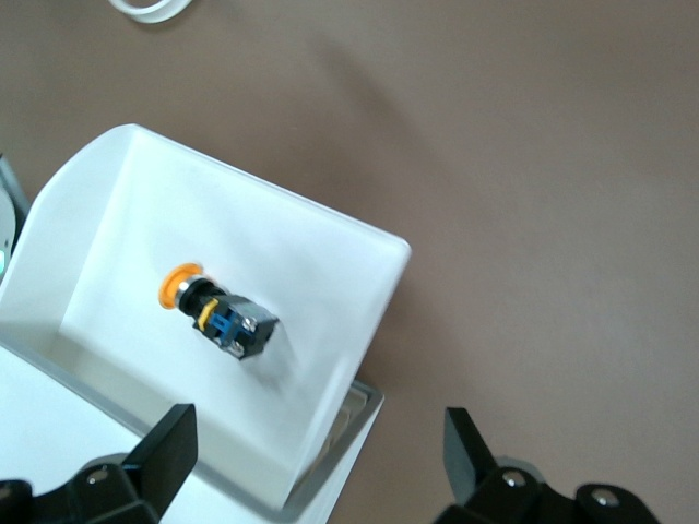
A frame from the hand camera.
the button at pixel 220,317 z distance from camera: 286 mm
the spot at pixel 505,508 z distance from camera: 93 mm
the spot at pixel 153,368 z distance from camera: 339 mm
